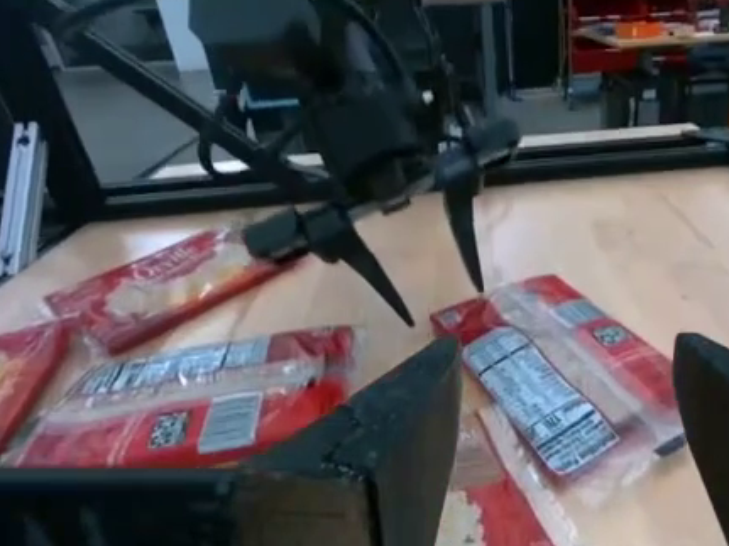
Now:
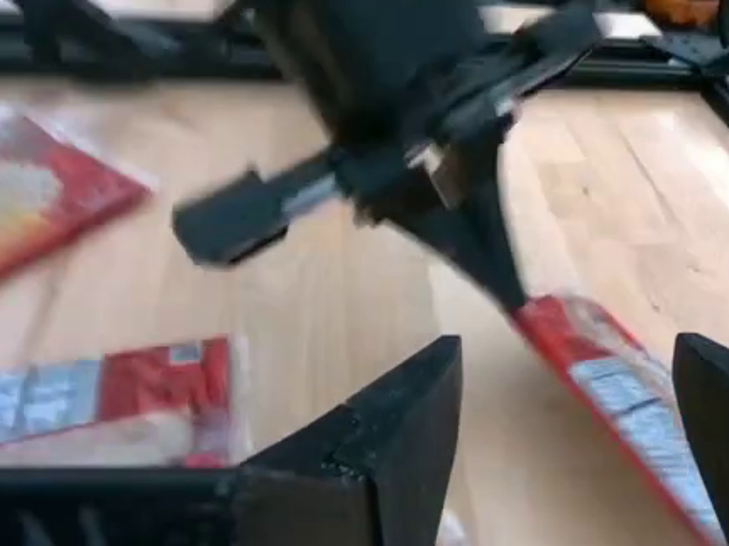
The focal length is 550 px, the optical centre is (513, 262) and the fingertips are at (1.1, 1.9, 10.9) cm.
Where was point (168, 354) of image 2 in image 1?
[311, 332]
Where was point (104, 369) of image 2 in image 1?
[272, 340]
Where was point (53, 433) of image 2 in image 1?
[240, 367]
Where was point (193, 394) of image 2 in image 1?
[326, 350]
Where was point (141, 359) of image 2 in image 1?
[294, 335]
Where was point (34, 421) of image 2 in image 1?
[231, 361]
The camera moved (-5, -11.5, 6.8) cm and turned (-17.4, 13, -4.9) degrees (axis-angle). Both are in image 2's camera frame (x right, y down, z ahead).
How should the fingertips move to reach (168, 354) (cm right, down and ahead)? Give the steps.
Same point in image 1: (311, 332)
Lens distortion: small
With the camera's turn undone = (311, 332) rotated by (17.4, -13, 4.9) degrees = (150, 135)
Disparity in y = 135 - 354 = -219 px
Pixels from centre = 135 - 262 = -127 px
Depth = (focal length · move down - pixels from centre · move ahead) / disparity = (550 · (-11.5) - (-127) · 6.8) / (-219) = (-6325 - (-863.6)) / (-219) = -5461.4 / (-219) = 24.9 cm
Right of the camera ≈ -15.8 cm
Down from the camera ≈ 4.2 cm
Offset = (right, down, depth) - fingertips = (-15.8, 4.2, 24.9) - (1.1, 1.9, 10.9) = (-16.9, 2.3, 14.0) cm
Would closing now pinch that exact spot? no
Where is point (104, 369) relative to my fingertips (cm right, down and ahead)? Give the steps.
Same point in image 1: (272, 340)
Lens distortion: small
With the camera's turn undone = (272, 340) rotated by (17.4, -13, 4.9) degrees = (100, 140)
Disparity in y = 140 - 369 = -229 px
Pixels from centre = 140 - 262 = -122 px
Depth = (focal length · move down - pixels from centre · move ahead) / disparity = (550 · (-11.5) - (-122) · 6.8) / (-229) = (-6325 - (-829.6)) / (-229) = -5495.4 / (-229) = 24.0 cm
Right of the camera ≈ -18.1 cm
Down from the camera ≈ 4.7 cm
Offset = (right, down, depth) - fingertips = (-18.1, 4.7, 24.0) - (1.1, 1.9, 10.9) = (-19.2, 2.8, 13.1) cm
Would closing now pinch that exact spot? no
